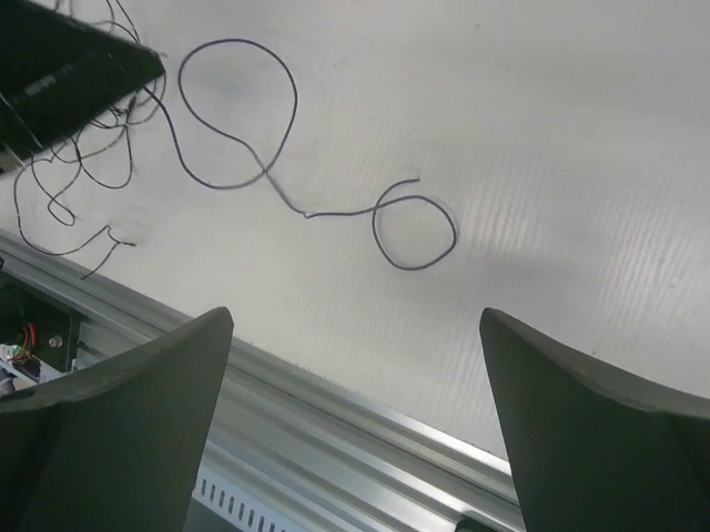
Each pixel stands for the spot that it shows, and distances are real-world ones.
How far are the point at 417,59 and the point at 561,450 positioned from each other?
0.27 meters

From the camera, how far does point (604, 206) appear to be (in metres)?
0.26

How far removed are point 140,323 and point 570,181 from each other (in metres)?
0.39

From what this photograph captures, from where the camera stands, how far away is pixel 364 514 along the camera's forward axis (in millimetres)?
330

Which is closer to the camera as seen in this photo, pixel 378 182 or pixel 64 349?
pixel 378 182

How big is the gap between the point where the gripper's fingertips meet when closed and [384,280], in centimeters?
16.4

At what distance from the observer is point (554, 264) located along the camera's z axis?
26.9 cm

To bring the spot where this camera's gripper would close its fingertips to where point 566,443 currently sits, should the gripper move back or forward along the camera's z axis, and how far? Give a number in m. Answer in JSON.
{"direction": "back", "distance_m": 0.061}

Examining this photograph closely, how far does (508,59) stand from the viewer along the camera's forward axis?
270 millimetres

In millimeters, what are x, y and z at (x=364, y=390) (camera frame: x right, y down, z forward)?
(5, 94, 325)

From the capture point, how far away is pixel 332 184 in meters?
0.32

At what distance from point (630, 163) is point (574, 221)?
0.144ft

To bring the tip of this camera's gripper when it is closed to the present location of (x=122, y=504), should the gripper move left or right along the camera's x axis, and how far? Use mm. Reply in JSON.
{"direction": "left", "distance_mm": 44}

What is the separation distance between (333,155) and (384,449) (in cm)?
22.4

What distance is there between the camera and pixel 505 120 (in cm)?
27.3

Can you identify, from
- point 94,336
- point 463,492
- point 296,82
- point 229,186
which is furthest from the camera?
point 94,336

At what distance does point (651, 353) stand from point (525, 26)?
0.21 meters

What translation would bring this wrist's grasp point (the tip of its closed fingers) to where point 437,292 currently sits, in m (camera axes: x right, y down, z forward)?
(0.057, 0.000, 0.148)

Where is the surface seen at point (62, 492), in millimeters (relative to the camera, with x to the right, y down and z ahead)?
(-46, 35, 66)

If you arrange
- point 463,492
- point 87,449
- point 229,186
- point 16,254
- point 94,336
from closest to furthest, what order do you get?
point 87,449 → point 463,492 → point 229,186 → point 94,336 → point 16,254

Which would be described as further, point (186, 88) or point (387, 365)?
point (186, 88)

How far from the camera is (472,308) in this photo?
0.951ft

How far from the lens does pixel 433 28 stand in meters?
0.29

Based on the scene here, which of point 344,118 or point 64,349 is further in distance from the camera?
point 64,349

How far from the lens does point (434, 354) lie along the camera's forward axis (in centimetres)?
30.2

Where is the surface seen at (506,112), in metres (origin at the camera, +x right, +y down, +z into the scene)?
(0.094, -0.098, 0.272)

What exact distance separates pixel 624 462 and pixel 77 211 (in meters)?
0.50
